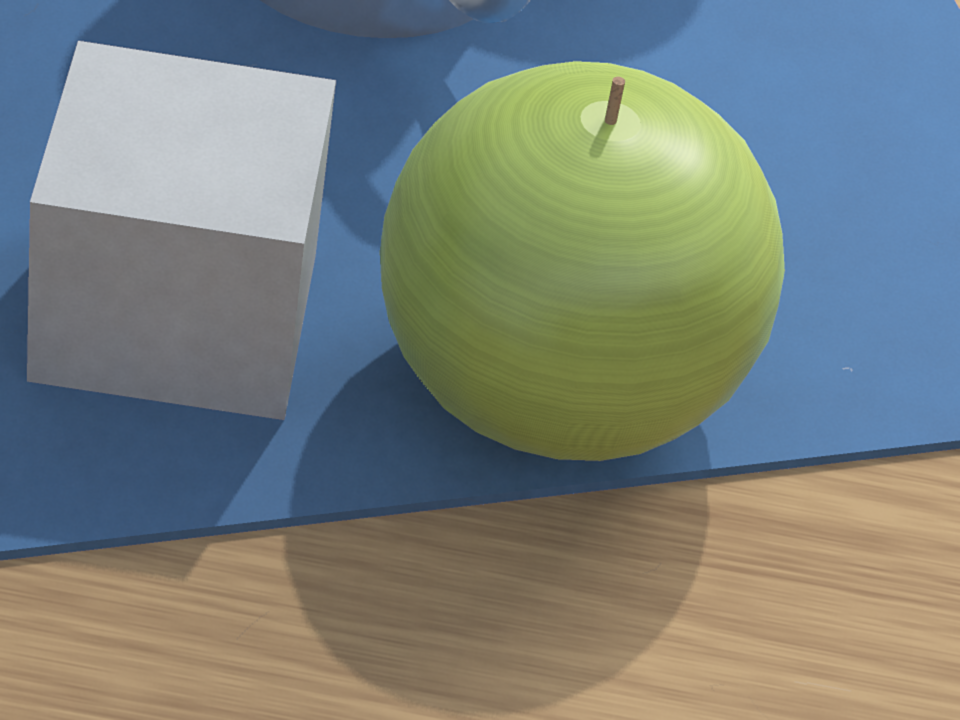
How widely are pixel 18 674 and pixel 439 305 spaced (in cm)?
10.7

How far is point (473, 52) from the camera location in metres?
0.68

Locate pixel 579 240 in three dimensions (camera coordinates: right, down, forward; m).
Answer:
(0.019, -0.023, 0.541)

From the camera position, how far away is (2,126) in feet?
2.11

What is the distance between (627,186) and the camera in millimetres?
545

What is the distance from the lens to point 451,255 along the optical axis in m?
0.55

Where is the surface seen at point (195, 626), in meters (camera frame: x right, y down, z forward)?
(-0.055, 0.052, 0.554)

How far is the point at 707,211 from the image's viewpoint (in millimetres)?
549

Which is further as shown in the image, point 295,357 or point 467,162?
point 295,357

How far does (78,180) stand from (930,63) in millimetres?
241

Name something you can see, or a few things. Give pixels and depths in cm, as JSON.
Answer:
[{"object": "block", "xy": [176, 229], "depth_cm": 55.6}]

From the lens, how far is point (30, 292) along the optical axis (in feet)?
1.88

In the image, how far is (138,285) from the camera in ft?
1.86

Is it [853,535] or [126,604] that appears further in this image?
[853,535]

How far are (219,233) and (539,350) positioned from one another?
0.220 feet

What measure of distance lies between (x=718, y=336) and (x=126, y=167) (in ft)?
0.40

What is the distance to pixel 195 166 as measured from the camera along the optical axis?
56.7cm
